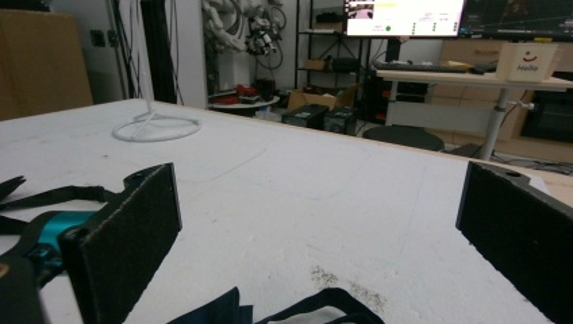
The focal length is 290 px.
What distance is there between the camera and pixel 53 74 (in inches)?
61.60

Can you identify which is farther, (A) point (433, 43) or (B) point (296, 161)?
(A) point (433, 43)

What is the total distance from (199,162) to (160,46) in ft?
3.750

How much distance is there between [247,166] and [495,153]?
2.462 meters

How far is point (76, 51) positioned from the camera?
64.45 inches

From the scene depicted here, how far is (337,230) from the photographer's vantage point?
24.7cm

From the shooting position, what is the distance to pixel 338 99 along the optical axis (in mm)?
2629

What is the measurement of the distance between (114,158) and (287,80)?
10.971 ft

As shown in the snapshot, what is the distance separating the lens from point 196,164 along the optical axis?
1.198ft

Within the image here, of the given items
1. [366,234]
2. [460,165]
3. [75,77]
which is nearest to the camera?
[366,234]

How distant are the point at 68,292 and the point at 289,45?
3520mm

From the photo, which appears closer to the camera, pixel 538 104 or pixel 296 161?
pixel 296 161

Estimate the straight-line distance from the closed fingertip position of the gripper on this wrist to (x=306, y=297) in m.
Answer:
0.104

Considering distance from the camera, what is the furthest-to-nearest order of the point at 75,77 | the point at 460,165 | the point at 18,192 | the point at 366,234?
the point at 75,77 → the point at 460,165 → the point at 18,192 → the point at 366,234

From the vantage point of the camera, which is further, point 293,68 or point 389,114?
point 293,68

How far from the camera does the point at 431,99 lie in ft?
7.598

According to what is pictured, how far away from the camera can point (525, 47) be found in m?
1.160

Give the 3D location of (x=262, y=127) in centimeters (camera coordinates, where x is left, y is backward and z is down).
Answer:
(4.1, -51.0, -5.9)

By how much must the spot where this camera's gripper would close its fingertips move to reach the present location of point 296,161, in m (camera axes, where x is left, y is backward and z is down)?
(-0.004, -0.267, -0.007)

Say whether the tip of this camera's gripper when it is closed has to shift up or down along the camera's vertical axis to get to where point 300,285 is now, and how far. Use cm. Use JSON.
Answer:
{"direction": "down", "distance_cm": 7.4}

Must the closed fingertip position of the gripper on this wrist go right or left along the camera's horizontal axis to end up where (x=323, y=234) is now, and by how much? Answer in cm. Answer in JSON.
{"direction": "right", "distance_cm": 2.1}

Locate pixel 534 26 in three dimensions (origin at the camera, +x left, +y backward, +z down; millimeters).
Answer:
(-1184, -1395, -646)

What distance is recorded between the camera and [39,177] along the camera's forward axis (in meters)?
0.324

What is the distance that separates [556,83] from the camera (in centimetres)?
117.9

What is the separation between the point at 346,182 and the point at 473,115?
5.642 feet

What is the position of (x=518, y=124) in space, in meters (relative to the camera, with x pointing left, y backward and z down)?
(-1.674, -2.107, -0.265)

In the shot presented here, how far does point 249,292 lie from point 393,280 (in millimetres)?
96
